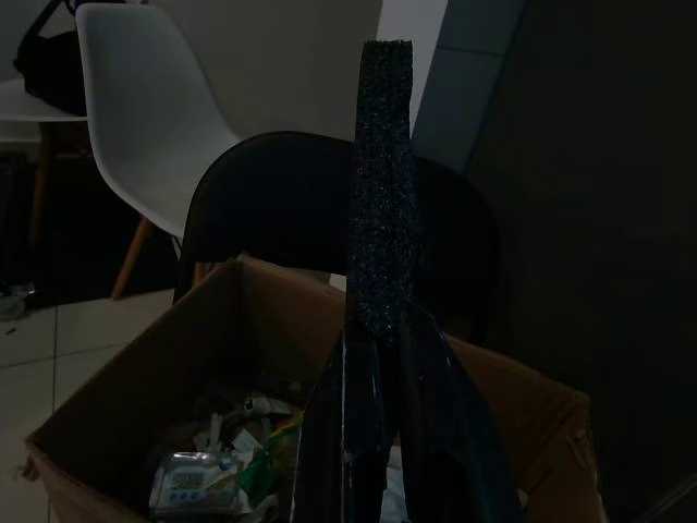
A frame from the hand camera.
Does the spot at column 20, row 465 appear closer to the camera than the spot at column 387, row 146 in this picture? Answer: No
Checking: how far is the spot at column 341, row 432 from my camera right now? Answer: 6.9 centimeters
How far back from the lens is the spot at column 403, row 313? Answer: 9.5 centimeters
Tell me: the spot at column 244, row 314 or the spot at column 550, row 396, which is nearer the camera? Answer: The spot at column 550, row 396
